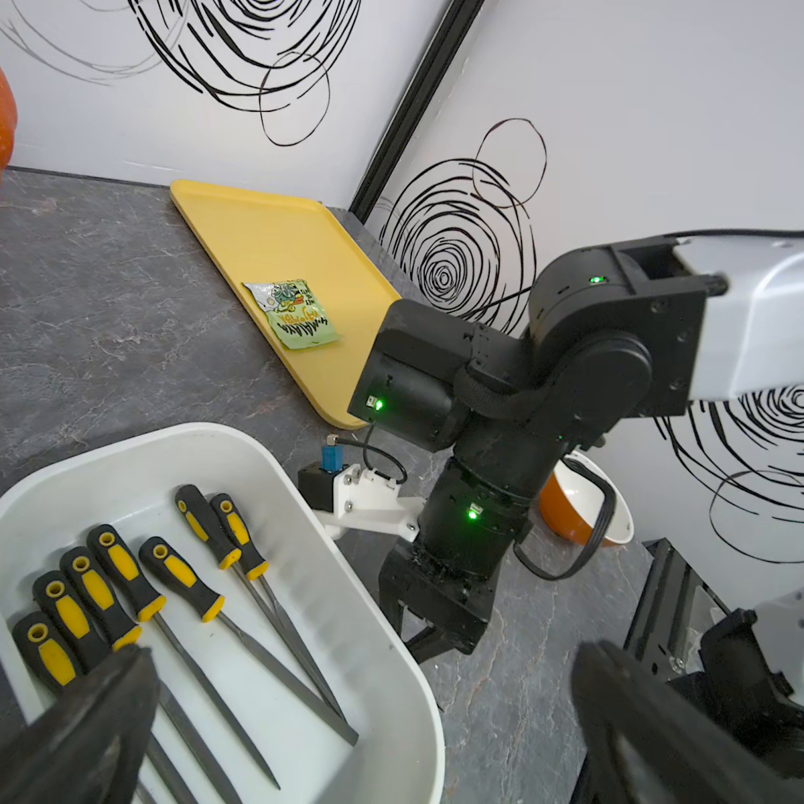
what's the forward distance to the white storage box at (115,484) from the fingertips along the gripper's pointing direction
16.3 cm.
Distance between end-effector fingertips and the black-and-yellow-handled steel file at (110,551)?
23.2 cm.
sideways move needed to align with the white storage box?
Left: 15.1 cm.
